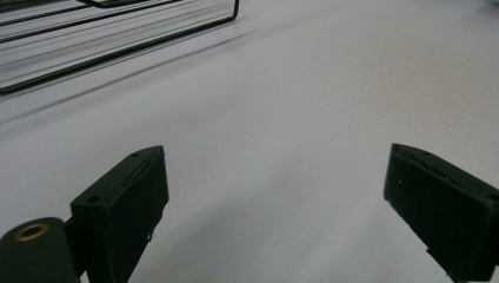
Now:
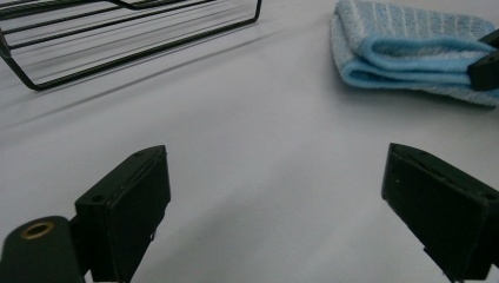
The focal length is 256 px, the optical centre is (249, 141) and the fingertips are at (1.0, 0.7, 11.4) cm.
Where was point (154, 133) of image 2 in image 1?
[142, 133]
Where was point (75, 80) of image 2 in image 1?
[42, 84]
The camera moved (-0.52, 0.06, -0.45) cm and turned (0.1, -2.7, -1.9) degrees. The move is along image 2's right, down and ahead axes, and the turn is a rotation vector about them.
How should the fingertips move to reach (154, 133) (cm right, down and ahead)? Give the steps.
Same point in image 1: (142, 133)
Lens distortion: too large to triangulate
Depth ~ 16.5 cm
Right of the camera = (x - centre x) * depth / focal length = (154 - 249) * 16.5 / 256 = -6.1 cm
Down from the camera = (y - centre y) * depth / focal length = (133 - 141) * 16.5 / 256 = -0.5 cm
Offset = (right, down, depth) - fingertips = (-6.1, -0.5, 16.5) - (1.0, 0.7, 11.4) = (-7.1, -1.2, 5.1) cm
If I closed now, would that point be between the fingertips? no
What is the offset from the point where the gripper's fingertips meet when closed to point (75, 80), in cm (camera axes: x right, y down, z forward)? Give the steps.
Same point in image 1: (42, 84)
Lens distortion: small
With the camera's turn undone = (42, 84) rotated by (-0.1, 2.7, 1.9) degrees = (63, 80)
Disparity in x = 63 - 75 = -12 px
Pixels from centre = 63 - 249 = -186 px
Depth = (focal length * move right - pixels from centre * move ahead) / disparity = (256 * (-0.52) - (-186) * (-0.45)) / (-12) = (-133.12 - 83.7) / (-12) = -216.82 / (-12) = 18.1 cm
Right of the camera = (x - centre x) * depth / focal length = (75 - 249) * 18.1 / 256 = -12.3 cm
Down from the camera = (y - centre y) * depth / focal length = (80 - 141) * 18.1 / 256 = -4.3 cm
Offset = (right, down, depth) - fingertips = (-12.3, -4.3, 18.1) - (1.0, 0.7, 11.4) = (-13.3, -5.0, 6.7) cm
If I closed now, would that point be between the fingertips? no
